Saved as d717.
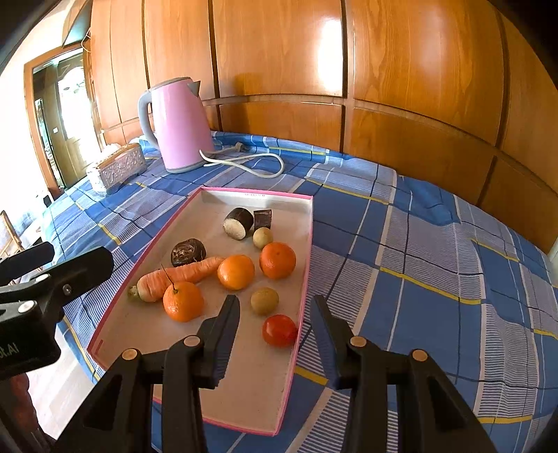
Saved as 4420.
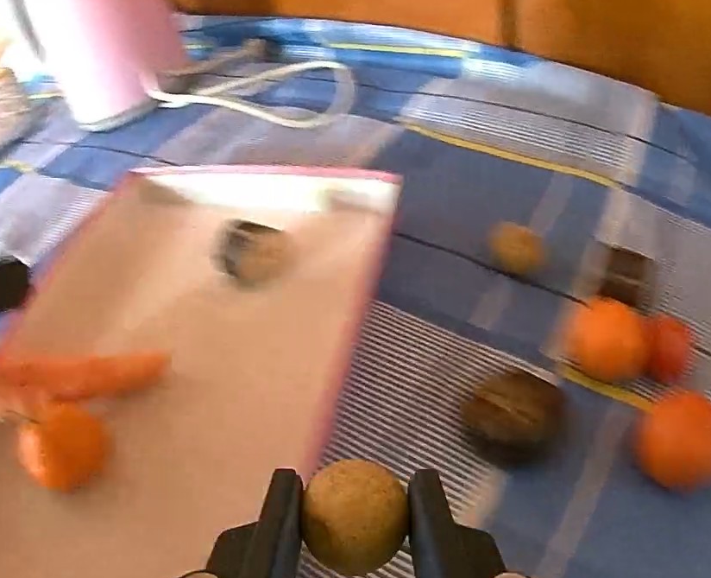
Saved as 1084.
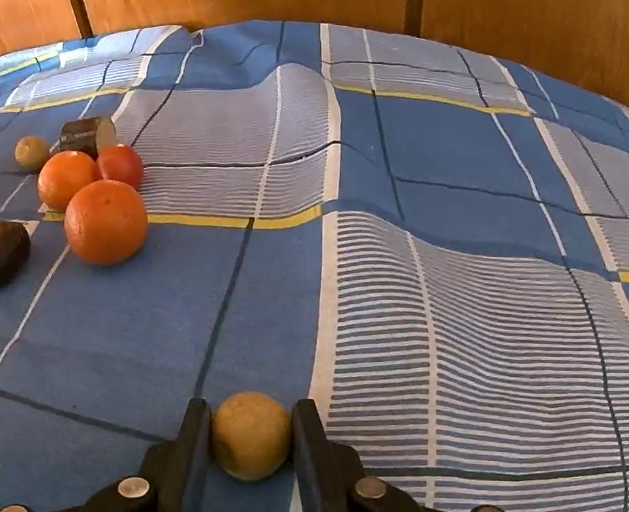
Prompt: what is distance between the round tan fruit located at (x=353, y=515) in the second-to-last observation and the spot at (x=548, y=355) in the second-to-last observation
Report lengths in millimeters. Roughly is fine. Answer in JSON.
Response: {"value_mm": 163}

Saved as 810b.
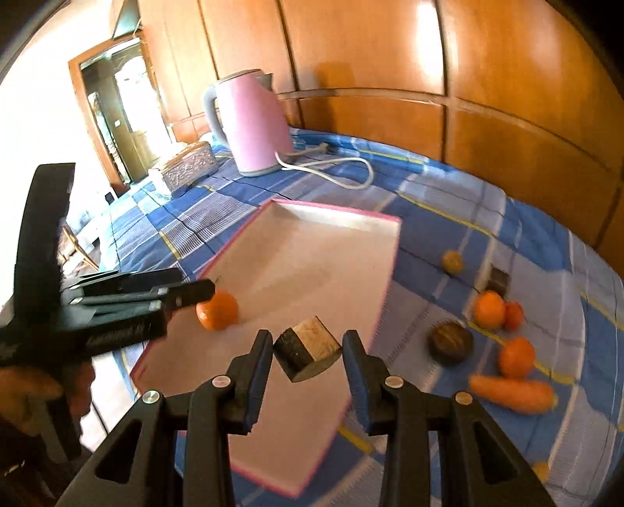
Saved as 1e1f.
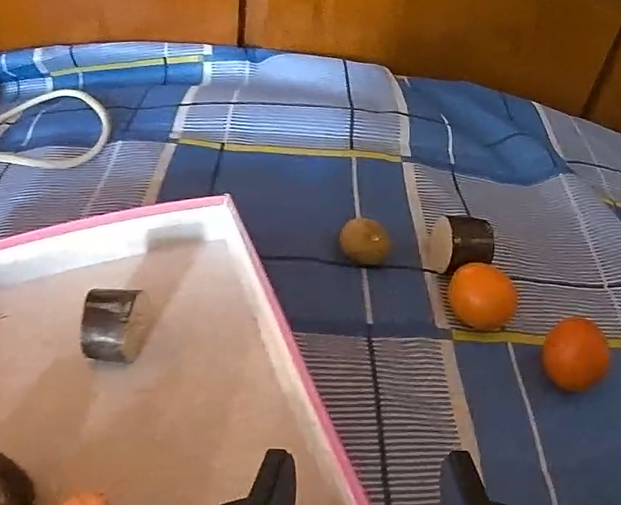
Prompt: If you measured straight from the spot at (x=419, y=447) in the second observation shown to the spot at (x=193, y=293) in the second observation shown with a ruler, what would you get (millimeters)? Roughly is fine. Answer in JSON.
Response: {"value_mm": 154}

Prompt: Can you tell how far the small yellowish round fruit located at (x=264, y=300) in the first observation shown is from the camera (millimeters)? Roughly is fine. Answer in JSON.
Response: {"value_mm": 193}

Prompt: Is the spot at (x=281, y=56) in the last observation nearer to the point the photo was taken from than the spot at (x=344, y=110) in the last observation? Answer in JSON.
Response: {"value": false}

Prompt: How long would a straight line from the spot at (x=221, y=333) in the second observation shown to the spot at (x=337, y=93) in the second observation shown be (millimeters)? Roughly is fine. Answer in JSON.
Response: {"value_mm": 267}

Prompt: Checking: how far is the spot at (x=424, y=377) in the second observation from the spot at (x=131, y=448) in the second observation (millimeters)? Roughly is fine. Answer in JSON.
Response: {"value_mm": 139}

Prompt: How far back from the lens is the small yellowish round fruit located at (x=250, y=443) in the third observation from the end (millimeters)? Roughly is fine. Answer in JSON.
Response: {"value_mm": 102}

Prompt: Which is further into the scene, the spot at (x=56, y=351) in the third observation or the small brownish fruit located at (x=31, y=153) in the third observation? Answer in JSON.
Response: {"value": "small brownish fruit located at (x=31, y=153) in the third observation"}

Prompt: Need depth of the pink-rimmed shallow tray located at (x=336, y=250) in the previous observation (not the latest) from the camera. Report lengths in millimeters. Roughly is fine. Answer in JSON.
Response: {"value_mm": 288}

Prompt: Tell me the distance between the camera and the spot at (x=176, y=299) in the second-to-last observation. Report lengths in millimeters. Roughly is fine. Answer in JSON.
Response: {"value_mm": 141}

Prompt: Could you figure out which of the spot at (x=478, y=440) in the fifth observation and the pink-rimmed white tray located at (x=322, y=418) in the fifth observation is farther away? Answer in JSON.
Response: {"value": "spot at (x=478, y=440) in the fifth observation"}

